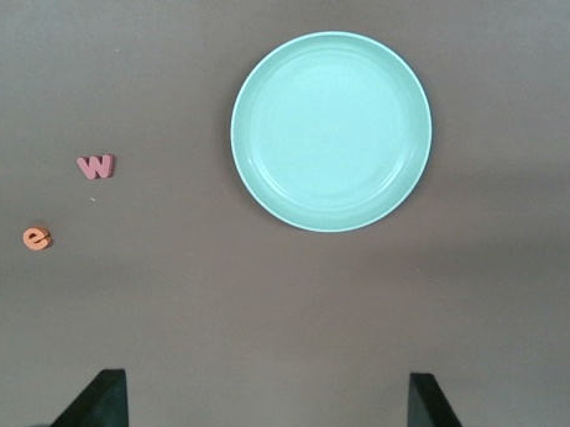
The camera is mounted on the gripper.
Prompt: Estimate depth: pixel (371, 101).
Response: 18.8 inches

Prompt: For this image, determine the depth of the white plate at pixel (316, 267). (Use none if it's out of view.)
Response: none

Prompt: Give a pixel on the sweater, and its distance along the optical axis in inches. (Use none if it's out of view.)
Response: none

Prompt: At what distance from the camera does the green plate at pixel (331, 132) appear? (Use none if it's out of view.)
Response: 19.3 inches

